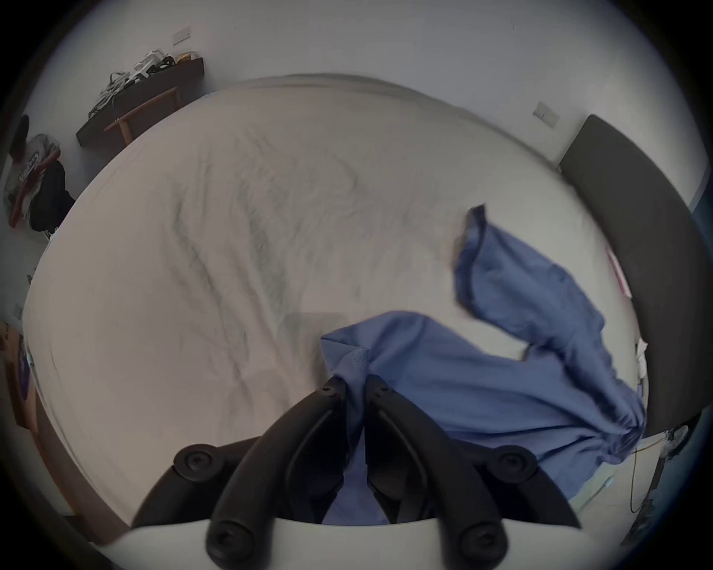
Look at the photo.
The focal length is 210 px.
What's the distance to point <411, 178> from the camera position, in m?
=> About 0.268 m.
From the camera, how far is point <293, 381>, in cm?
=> About 13.3 cm.
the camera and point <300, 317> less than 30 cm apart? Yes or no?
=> Yes.
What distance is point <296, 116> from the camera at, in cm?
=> About 34.9 cm.
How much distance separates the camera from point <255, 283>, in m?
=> About 0.162 m.
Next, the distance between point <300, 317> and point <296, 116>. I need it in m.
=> About 0.446 m.
